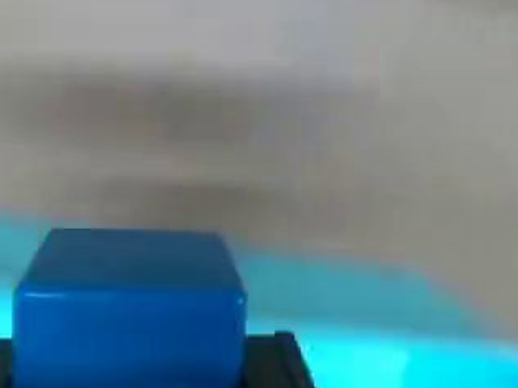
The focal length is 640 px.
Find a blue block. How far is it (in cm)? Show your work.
Pixel: (127, 318)
Edge pixels: (14, 361), (239, 367)
Size in the image = sqrt((239 - 14)^2 + (367 - 361)^2) = 225 px
Real size: about 4.3 cm
Distance from the camera = focal length * real size / size in the image = 640 * 4.3 / 225 = 12.2 cm
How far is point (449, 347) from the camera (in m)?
0.23
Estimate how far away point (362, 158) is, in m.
0.32
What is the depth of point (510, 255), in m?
0.33
